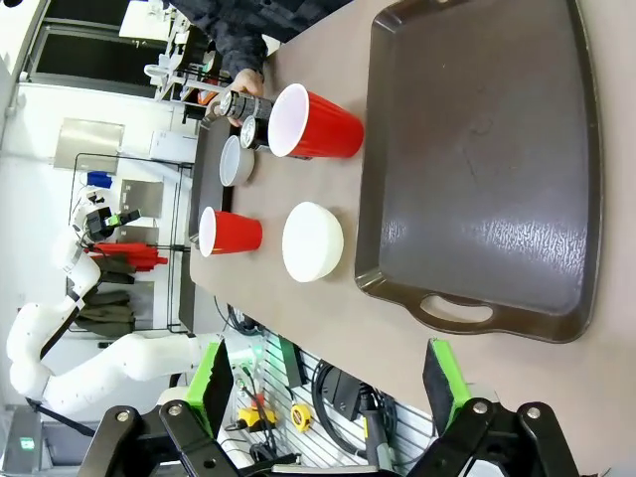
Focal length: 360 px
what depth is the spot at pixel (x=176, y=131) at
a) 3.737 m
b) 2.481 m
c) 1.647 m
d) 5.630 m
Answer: a
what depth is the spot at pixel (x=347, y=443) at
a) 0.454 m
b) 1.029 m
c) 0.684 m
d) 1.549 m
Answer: c
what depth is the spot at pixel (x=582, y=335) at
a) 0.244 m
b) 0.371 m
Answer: a
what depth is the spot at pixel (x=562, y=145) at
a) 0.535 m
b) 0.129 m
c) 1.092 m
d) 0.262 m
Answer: d
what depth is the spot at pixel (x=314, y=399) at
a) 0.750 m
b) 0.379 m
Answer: a
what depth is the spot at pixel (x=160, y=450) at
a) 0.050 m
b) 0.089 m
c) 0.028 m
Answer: b
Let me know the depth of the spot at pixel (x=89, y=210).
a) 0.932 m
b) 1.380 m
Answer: a
